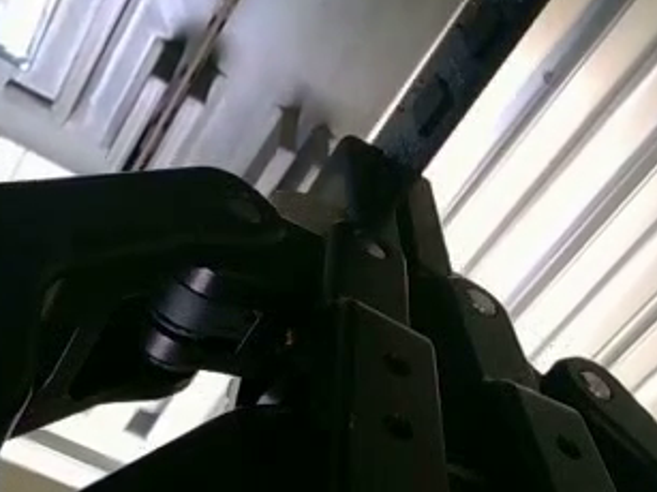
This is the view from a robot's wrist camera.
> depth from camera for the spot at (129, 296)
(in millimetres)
About 97mm
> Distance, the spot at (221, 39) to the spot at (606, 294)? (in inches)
About 5.6in
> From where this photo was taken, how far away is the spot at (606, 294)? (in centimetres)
About 26.7cm
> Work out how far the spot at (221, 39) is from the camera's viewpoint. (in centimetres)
About 21.8cm
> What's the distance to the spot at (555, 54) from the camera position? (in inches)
About 8.9in
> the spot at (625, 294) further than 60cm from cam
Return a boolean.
False
